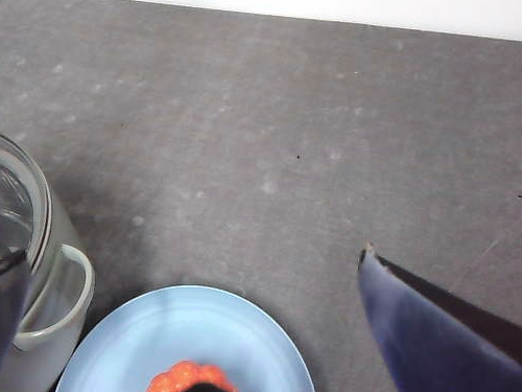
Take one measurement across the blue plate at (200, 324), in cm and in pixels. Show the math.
Real span ~ 18.1 cm
Edge pixels: (73, 354), (300, 354)
Apparent span = 300 - 73 = 227 px
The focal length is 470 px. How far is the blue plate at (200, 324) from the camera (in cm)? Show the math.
Depth = focal length * real span / apparent span = 470 * 18.1 / 227 = 37.5 cm
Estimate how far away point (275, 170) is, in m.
0.52
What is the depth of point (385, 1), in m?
0.67
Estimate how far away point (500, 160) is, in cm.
50.8
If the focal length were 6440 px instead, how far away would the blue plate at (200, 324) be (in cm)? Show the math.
Depth = focal length * real span / apparent span = 6440 * 18.1 / 227 = 513.5 cm
